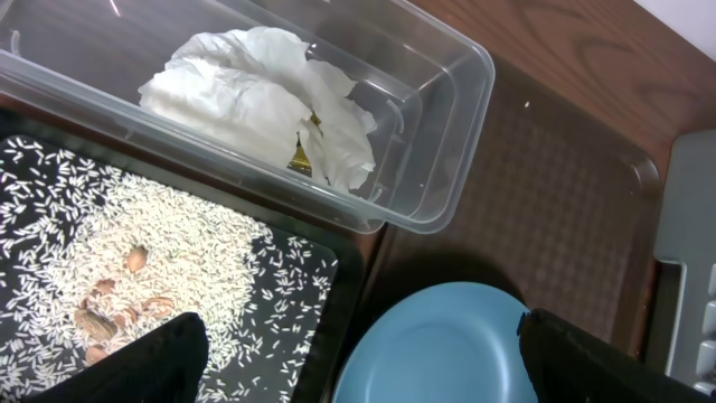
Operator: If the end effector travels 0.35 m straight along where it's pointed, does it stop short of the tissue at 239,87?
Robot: No
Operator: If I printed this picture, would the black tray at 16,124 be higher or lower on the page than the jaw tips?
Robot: Higher
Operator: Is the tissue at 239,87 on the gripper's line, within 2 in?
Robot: No
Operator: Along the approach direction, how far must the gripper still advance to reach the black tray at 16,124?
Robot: 166 mm
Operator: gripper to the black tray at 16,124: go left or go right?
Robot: Left
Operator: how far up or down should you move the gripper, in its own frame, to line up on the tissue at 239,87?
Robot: 38 mm up
